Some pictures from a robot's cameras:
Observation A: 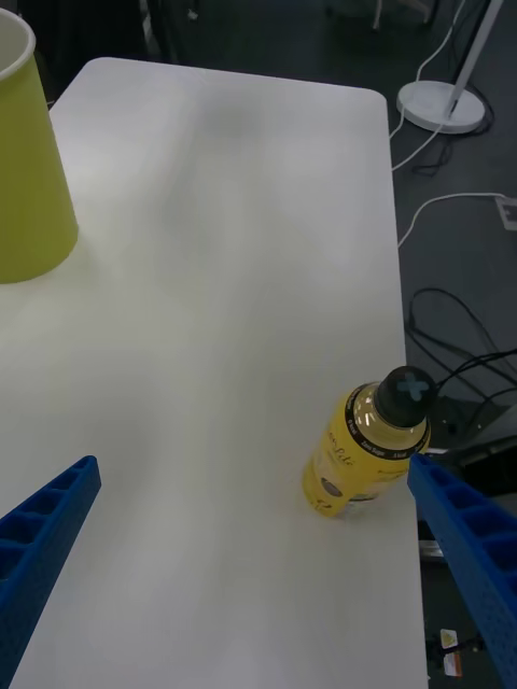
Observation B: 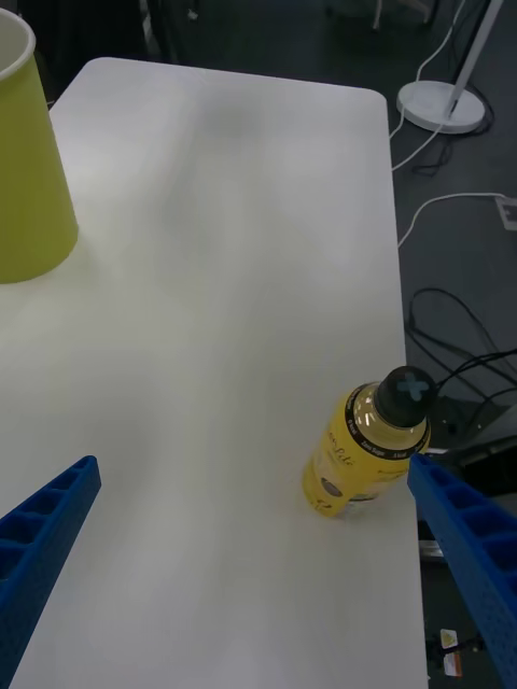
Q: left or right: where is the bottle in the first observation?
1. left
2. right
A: 2
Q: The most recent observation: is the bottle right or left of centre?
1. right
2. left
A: 1
